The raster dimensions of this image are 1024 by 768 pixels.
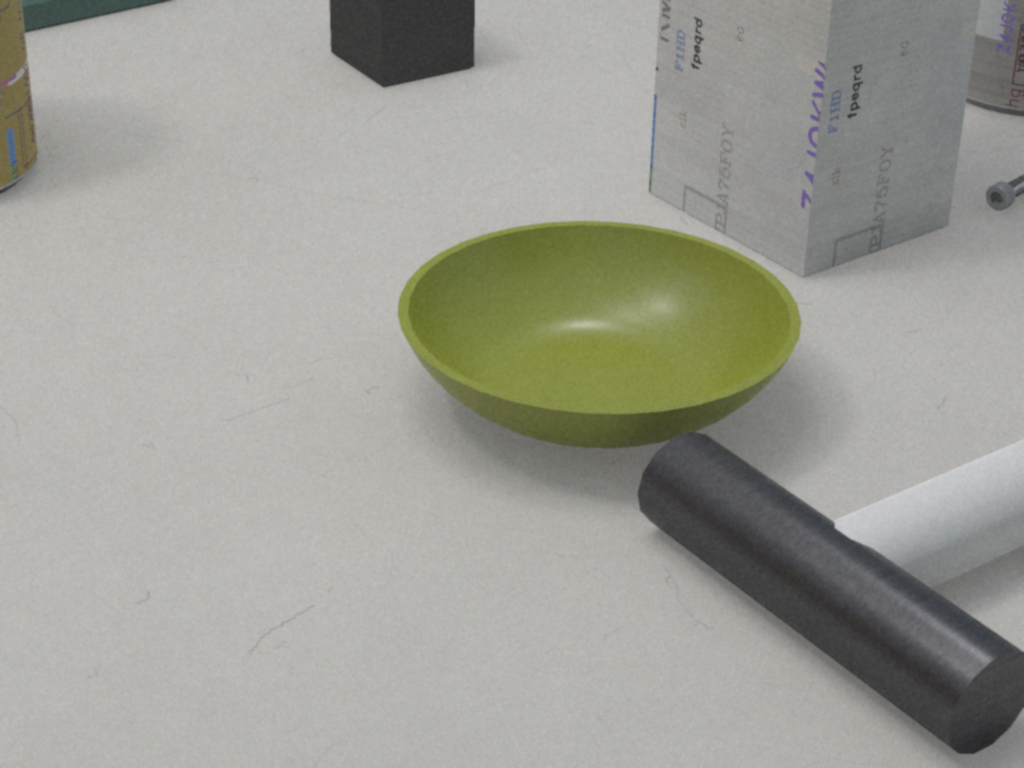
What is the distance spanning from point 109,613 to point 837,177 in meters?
0.28

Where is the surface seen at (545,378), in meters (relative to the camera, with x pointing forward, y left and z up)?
(0.588, -0.010, 0.002)

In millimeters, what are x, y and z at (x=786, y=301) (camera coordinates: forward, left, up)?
(580, -79, 24)

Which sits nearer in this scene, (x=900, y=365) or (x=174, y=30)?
(x=900, y=365)

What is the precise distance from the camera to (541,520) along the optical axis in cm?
53.3

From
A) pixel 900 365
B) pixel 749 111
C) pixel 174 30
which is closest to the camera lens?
pixel 900 365

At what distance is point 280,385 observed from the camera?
590 millimetres

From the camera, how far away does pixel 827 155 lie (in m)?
0.64

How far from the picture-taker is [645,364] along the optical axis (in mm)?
596

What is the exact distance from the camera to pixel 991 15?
75.7 cm

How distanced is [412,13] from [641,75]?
95 mm

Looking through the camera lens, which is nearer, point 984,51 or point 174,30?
point 984,51

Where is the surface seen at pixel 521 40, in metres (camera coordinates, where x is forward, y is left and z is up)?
(0.833, -0.004, 0.141)

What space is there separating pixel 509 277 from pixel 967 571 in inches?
6.87

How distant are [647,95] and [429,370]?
268mm

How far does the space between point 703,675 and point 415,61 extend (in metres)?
0.37

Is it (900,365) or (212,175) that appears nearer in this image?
(900,365)

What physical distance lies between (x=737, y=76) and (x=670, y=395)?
127 millimetres

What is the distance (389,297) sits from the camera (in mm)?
638

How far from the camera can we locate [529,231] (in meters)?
0.62

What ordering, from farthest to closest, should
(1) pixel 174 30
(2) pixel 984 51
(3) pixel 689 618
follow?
(1) pixel 174 30 → (2) pixel 984 51 → (3) pixel 689 618

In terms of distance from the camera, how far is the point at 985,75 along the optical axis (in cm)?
76.9

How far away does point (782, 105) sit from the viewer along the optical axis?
637 millimetres
